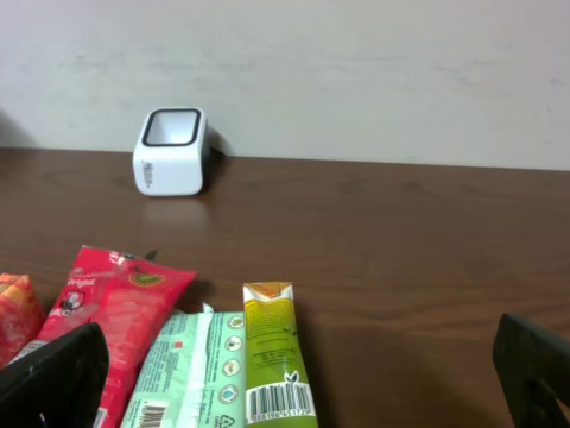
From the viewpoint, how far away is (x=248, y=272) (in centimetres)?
38.2

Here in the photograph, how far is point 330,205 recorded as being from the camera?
49.5cm

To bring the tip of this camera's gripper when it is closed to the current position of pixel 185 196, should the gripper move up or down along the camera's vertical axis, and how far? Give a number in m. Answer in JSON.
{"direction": "up", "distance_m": 0.058}

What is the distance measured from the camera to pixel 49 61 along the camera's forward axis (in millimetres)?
602

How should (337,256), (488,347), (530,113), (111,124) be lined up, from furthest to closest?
(111,124) > (530,113) > (337,256) > (488,347)

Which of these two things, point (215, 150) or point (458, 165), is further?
point (215, 150)

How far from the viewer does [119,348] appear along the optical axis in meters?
0.26

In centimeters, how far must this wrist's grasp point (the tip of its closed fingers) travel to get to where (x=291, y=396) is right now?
12.2

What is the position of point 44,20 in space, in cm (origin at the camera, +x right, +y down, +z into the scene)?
(-35.5, -28.6, 57.1)

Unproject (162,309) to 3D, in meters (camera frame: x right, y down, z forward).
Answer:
(-0.091, 0.071, 0.289)

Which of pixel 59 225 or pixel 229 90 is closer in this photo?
pixel 59 225

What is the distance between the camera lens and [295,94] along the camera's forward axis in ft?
1.88

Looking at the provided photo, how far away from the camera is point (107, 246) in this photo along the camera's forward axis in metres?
0.42

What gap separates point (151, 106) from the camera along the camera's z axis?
2.023 ft

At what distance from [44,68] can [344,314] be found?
602 millimetres

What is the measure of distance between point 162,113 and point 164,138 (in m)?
0.05

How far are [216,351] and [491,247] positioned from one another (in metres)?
0.31

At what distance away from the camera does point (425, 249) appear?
0.41m

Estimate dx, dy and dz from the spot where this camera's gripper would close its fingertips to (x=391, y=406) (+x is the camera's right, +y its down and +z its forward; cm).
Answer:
(7.0, 9.5, 16.3)

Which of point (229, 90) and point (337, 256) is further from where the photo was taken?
point (229, 90)

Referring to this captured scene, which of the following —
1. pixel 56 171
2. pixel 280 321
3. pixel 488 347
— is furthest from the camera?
pixel 56 171

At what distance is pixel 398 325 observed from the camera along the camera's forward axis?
31.8 cm

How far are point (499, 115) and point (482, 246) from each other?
9.61 inches

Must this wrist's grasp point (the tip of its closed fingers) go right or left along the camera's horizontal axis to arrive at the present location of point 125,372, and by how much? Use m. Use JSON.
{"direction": "left", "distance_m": 0.105}

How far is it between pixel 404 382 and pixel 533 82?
46.6 cm

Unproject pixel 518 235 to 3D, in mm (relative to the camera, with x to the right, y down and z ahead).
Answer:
(262, 25, 425)
